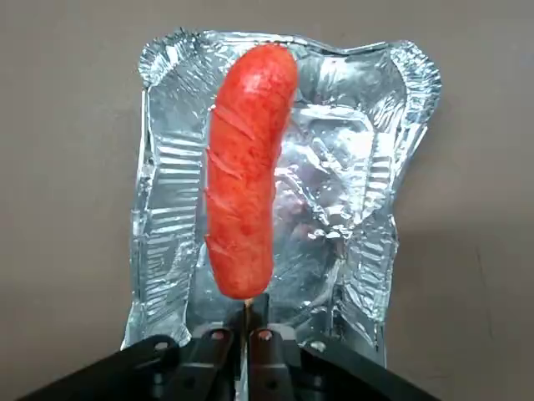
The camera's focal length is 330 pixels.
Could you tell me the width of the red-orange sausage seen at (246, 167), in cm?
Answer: about 2.3 centimetres
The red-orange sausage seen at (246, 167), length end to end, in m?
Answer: about 0.084 metres
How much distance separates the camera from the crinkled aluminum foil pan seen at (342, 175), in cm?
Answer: about 19.1 centimetres
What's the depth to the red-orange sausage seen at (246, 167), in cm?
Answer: about 10.4 centimetres
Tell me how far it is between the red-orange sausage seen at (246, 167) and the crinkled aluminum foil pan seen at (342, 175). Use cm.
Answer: about 10.1 centimetres
